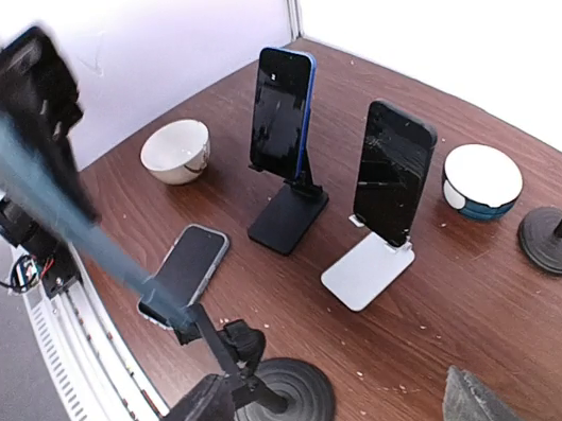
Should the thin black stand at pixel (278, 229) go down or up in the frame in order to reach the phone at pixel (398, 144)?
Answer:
up
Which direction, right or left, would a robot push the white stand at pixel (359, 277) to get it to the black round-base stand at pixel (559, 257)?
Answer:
right
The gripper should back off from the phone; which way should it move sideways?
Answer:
left
